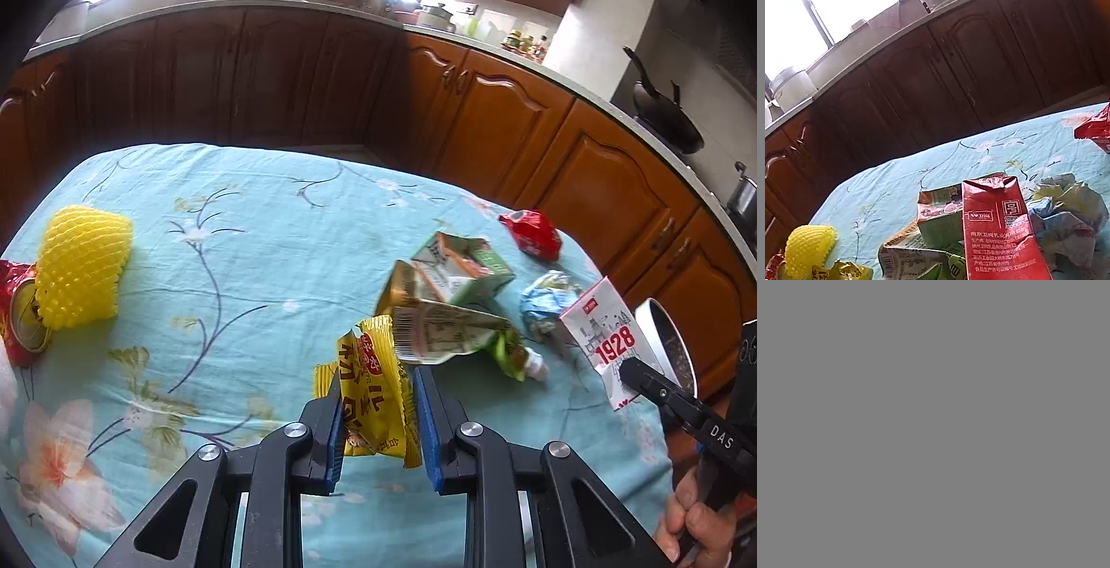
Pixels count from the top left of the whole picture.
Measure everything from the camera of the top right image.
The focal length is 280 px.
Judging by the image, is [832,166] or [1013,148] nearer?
[1013,148]

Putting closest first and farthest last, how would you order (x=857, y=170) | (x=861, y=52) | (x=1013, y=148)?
1. (x=1013, y=148)
2. (x=857, y=170)
3. (x=861, y=52)

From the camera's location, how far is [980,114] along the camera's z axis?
1.467m

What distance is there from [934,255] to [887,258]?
0.177 ft

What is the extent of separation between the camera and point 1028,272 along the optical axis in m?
0.083

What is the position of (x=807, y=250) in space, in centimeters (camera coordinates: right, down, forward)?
(-21.5, 15.3, 39.0)

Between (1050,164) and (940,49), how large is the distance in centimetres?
121.1

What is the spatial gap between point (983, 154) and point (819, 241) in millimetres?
290

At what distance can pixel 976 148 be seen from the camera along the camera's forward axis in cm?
39.5

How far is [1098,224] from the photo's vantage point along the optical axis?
146 mm

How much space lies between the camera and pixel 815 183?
127.8 centimetres

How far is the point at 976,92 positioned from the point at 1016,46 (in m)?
0.312

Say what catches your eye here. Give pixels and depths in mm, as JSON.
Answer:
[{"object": "red milk carton", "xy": [1002, 251], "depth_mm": 93}, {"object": "green carton", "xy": [938, 219], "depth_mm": 214}, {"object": "paper ball", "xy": [1071, 219], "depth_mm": 143}, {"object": "pouch", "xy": [911, 265], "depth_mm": 209}]

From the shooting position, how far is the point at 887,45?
139.1 cm

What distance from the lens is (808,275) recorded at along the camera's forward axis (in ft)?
1.229

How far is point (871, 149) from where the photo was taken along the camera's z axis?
5.274 ft

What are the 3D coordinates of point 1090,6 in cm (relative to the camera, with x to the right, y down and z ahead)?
(62.4, -67.0, 106.1)
